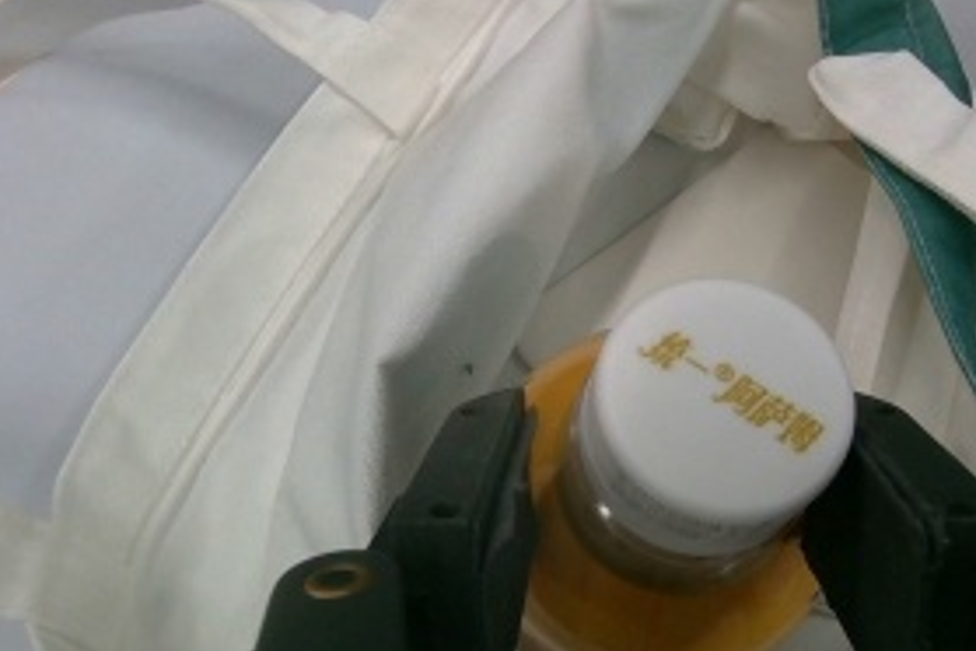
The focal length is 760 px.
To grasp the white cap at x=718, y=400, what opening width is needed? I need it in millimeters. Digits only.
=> 26
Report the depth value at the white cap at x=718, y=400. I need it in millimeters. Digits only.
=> 68
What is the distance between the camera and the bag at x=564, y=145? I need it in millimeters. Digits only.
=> 189
